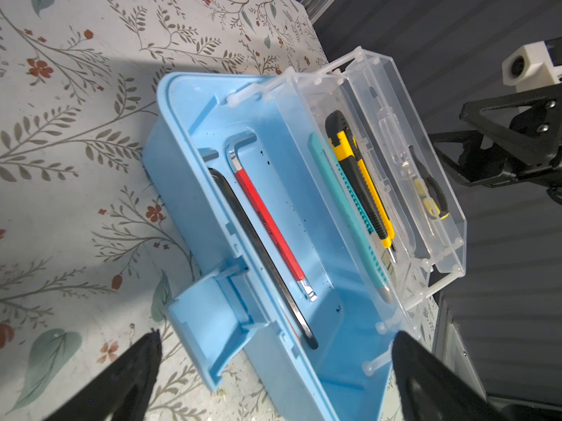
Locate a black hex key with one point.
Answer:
(267, 260)

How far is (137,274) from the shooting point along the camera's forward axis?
160 mm

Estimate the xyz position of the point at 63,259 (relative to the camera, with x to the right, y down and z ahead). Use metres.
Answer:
(-0.128, 0.027, 0.136)

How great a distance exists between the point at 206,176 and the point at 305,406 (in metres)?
0.158

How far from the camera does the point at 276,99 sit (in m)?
0.201

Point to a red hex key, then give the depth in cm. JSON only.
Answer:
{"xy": [270, 223], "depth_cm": 24.9}

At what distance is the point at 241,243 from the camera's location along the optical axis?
5.45 inches

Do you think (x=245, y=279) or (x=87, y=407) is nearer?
(x=87, y=407)

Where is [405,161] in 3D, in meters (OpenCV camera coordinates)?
(0.131, -0.049, 0.254)

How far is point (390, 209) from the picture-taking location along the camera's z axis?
26.1 cm

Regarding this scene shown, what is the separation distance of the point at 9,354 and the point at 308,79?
25.1 cm

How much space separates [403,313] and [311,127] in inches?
6.49

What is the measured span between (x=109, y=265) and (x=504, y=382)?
859mm

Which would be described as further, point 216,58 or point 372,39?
point 372,39

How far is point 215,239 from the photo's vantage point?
0.148m

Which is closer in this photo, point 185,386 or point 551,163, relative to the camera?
point 185,386

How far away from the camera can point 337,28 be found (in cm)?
56.6

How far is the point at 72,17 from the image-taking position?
17.7 centimetres

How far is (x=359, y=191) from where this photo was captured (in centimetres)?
23.3
